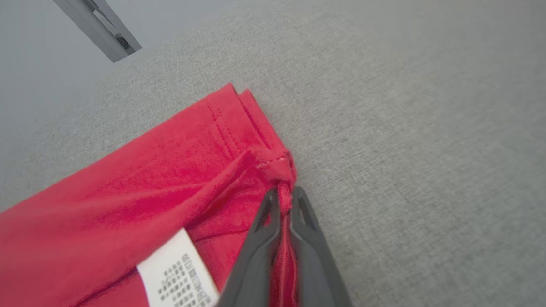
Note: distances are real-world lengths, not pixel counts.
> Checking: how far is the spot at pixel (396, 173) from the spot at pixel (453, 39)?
3.8 in
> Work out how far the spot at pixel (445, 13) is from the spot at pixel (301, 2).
4.4 in
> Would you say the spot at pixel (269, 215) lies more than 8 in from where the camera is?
no
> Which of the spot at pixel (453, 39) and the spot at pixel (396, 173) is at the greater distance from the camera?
the spot at pixel (453, 39)
